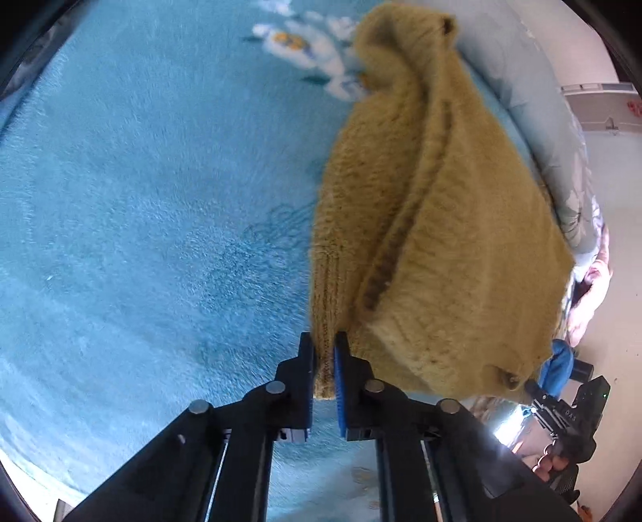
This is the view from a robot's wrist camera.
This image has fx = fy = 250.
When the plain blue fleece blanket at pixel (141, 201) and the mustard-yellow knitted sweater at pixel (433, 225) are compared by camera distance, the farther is the mustard-yellow knitted sweater.
